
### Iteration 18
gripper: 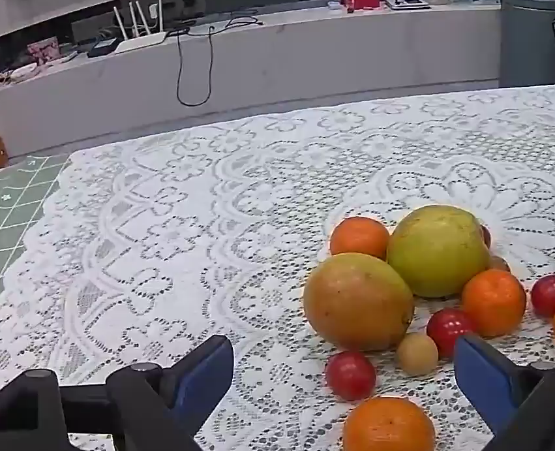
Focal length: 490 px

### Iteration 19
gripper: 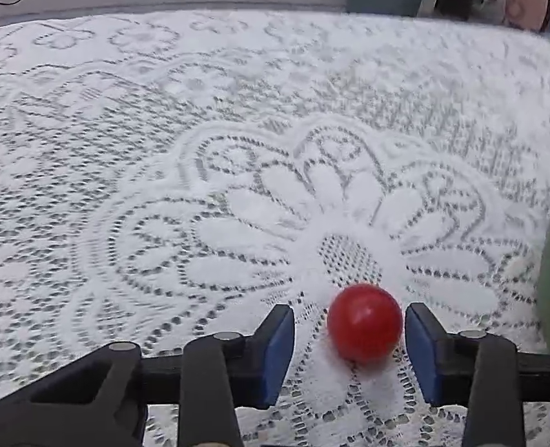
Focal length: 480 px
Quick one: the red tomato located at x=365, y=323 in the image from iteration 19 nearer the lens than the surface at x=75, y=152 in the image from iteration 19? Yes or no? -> Yes
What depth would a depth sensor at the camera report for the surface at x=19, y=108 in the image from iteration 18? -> 178.3 centimetres
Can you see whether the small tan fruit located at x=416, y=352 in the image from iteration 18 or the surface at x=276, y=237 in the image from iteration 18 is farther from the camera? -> The surface at x=276, y=237 in the image from iteration 18
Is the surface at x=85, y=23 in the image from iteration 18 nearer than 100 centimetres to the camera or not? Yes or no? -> No
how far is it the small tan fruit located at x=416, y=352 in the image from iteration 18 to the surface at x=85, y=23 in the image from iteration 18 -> 206.5 centimetres
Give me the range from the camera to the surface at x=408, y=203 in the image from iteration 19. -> 26.4 centimetres
